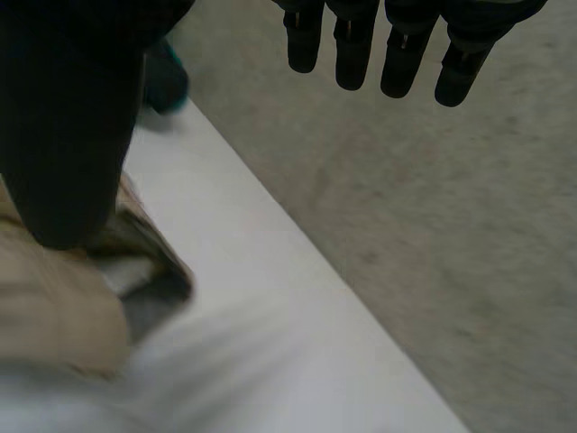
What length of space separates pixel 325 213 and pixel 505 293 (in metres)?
0.34

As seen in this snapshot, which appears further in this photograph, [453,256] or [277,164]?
[277,164]

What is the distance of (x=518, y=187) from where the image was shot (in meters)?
0.56

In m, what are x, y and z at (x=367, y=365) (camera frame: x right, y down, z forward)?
(0.121, 0.225, 0.524)

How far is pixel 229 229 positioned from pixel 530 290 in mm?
481

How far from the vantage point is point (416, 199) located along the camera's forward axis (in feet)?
2.10

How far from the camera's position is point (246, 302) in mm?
441

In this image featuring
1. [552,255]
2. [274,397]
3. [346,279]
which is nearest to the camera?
[274,397]

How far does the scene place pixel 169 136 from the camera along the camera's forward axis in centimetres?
64.8

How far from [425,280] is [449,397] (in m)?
0.20

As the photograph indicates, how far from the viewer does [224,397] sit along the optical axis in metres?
0.32

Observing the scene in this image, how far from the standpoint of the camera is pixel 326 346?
0.49 meters

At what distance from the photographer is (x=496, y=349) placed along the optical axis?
578mm

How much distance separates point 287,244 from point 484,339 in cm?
36.8

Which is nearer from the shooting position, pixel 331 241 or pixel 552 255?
pixel 552 255

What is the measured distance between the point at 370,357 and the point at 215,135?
22.57 inches

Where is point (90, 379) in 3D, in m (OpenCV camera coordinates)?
(-0.142, 0.121, 0.257)

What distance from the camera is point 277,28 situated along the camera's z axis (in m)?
0.78

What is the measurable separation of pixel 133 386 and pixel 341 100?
0.61 metres

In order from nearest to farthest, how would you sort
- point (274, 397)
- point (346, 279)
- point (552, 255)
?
1. point (274, 397)
2. point (552, 255)
3. point (346, 279)

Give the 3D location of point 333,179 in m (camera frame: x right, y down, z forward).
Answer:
(0.096, -0.070, 0.719)

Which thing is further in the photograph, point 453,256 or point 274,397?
point 453,256

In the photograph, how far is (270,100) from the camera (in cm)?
79.1
